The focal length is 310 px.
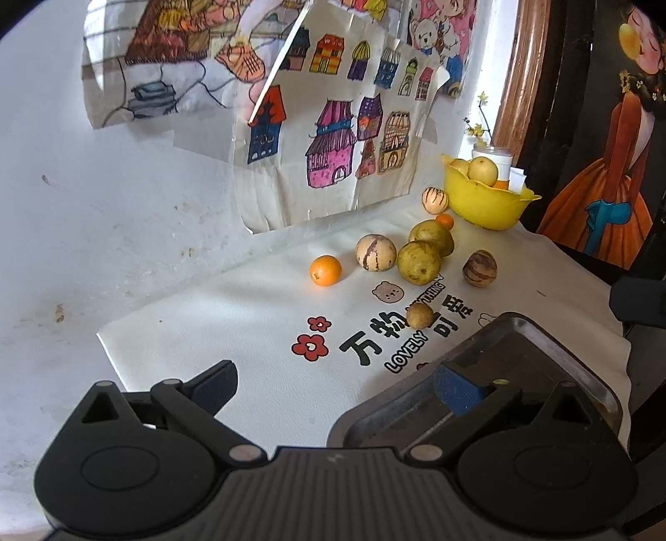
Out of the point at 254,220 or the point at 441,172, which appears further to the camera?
the point at 441,172

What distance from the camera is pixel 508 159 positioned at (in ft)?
1.575

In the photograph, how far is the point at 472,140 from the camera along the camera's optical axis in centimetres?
56.2

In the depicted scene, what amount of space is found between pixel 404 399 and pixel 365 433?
0.136 ft

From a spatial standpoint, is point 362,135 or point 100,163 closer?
point 100,163

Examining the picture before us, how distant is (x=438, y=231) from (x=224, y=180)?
0.275 m

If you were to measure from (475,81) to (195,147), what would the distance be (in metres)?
0.635

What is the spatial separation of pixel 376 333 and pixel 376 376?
0.053 meters

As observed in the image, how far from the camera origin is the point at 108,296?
0.233m

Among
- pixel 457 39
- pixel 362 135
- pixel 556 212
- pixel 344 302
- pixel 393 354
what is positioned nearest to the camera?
pixel 393 354

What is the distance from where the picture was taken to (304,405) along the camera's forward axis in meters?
0.222

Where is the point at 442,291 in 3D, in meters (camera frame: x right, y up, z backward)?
(0.133, -0.004, -0.369)

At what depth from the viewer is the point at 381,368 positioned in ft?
0.860

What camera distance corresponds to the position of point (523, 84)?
1.540 ft

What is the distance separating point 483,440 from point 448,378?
58mm

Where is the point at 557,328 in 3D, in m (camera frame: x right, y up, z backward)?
(0.307, -0.056, -0.343)

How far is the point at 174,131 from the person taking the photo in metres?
0.210

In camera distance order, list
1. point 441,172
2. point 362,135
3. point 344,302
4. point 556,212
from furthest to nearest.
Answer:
1. point 556,212
2. point 441,172
3. point 362,135
4. point 344,302

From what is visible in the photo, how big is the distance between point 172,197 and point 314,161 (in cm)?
17.1

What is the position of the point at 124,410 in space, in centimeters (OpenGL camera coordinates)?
(-6.1, -3.5, -6.9)

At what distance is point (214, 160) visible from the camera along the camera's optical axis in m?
0.256

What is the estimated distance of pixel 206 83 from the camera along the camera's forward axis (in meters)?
0.203

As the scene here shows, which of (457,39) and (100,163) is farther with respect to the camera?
(457,39)
